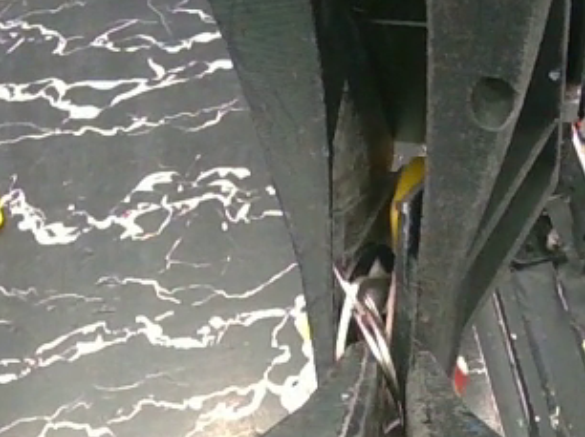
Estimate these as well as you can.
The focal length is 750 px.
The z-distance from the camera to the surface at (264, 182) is 536 millimeters.
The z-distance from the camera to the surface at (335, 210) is 150 millimeters.
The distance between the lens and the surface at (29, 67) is 619 millimeters.
